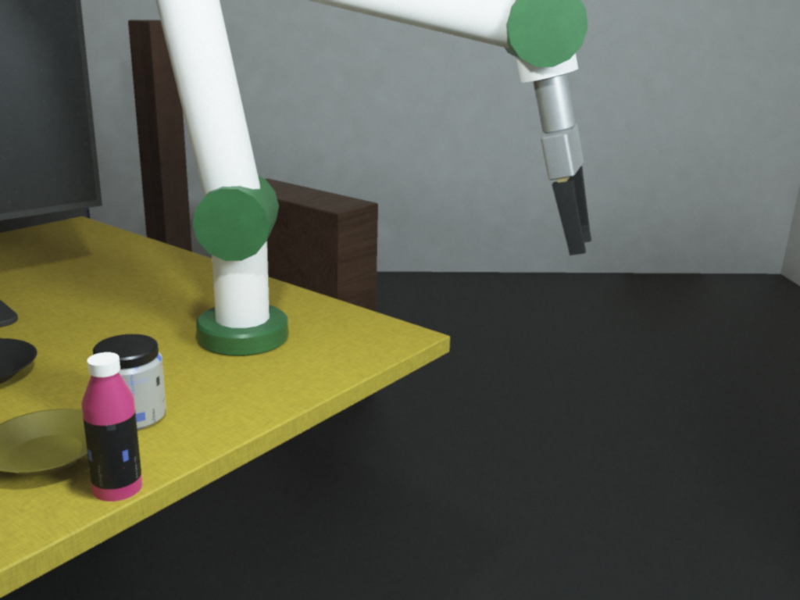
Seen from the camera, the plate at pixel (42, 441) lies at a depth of 0.937 metres.
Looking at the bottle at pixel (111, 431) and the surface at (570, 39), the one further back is the surface at (570, 39).
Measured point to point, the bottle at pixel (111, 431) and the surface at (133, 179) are 3.146 metres apart.
